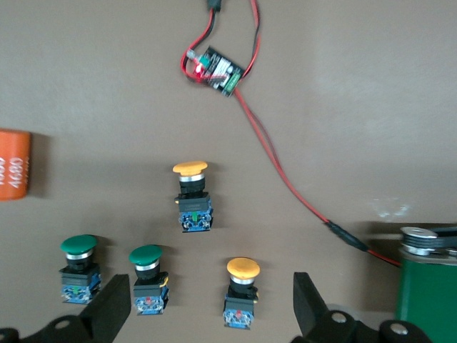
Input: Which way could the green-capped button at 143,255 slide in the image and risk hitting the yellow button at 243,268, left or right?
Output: Right.
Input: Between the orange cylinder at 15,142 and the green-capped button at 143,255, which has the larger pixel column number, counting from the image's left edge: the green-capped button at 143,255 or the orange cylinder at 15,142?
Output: The green-capped button.
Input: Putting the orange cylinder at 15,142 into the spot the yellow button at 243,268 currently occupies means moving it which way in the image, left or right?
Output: Right.
